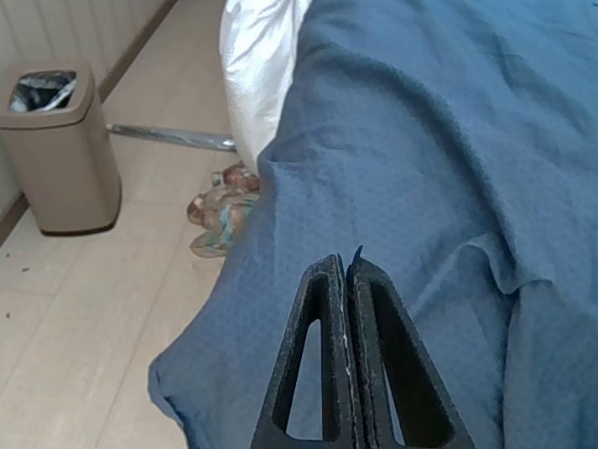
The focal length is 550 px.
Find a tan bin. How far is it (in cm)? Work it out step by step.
Position in the image: (58, 148)
Edge pixels: (33, 63), (77, 234)
Apparent size = sqrt((77 - 33)**2 + (234 - 63)**2) = 177 px
Real size ~ 33.9 cm
Depth = focal length * real size / apparent size = 550 * 33.9 / 177 = 105.3 cm
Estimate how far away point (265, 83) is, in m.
0.964
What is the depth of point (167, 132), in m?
1.375
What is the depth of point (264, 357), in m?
0.362
